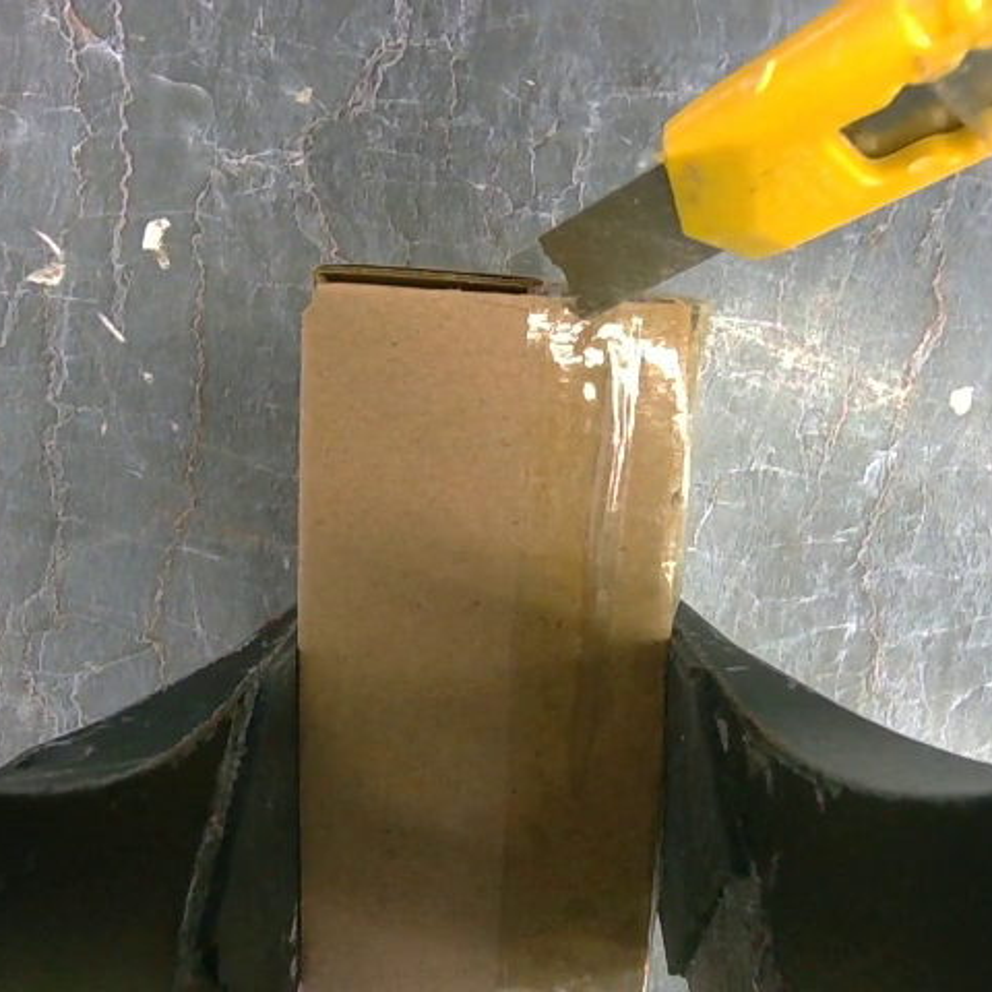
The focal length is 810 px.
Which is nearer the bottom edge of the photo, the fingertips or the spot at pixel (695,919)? The spot at pixel (695,919) is closer to the bottom edge than the fingertips.
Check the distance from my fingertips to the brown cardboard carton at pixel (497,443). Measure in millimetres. Distance from the claw tips to the brown cardboard carton at pixel (497,443) is estimated at 52 mm.
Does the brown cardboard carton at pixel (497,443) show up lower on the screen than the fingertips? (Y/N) N.
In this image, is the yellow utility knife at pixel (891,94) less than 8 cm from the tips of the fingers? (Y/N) N.
